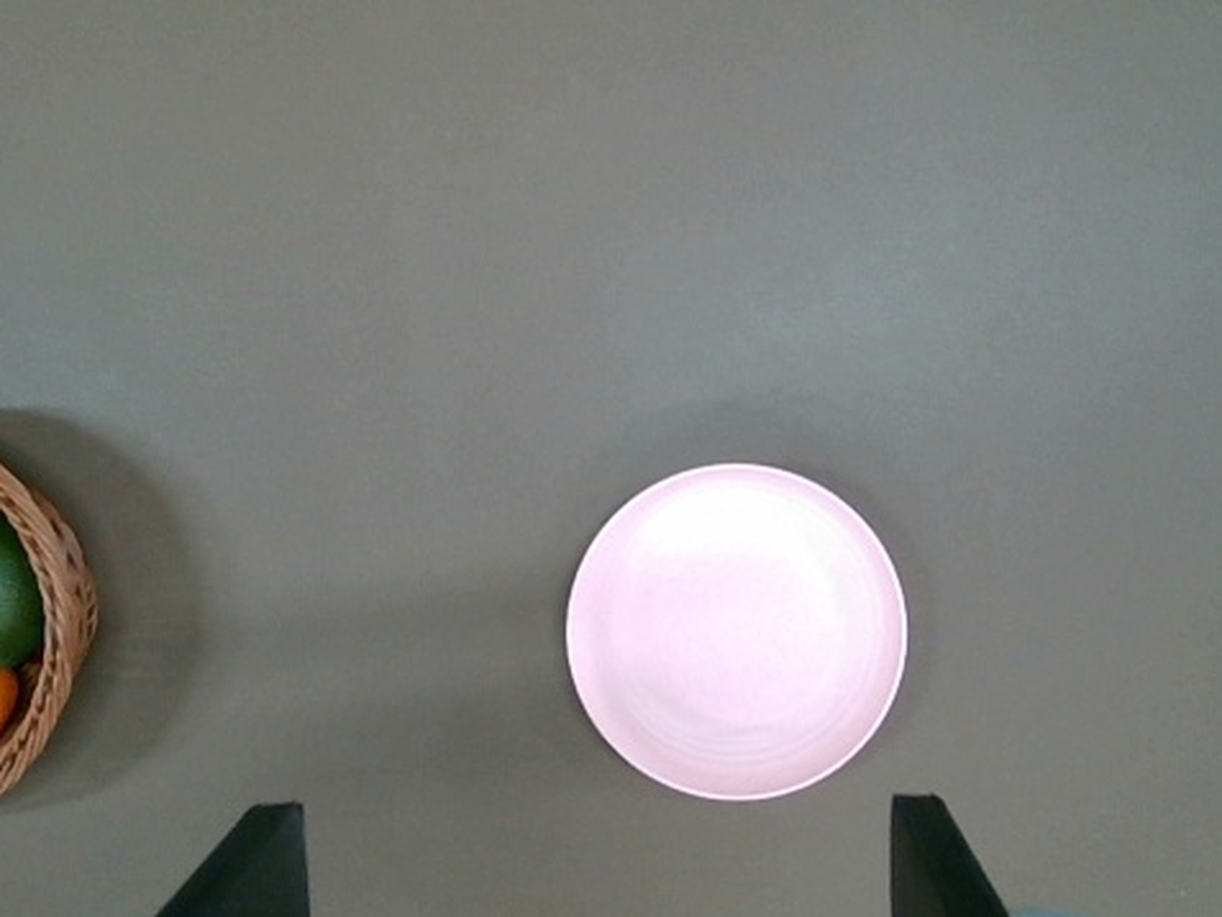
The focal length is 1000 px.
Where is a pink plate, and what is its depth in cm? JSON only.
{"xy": [736, 610], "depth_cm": 58.8}
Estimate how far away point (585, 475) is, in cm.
59.5
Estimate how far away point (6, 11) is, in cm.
60.1
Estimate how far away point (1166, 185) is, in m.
0.575
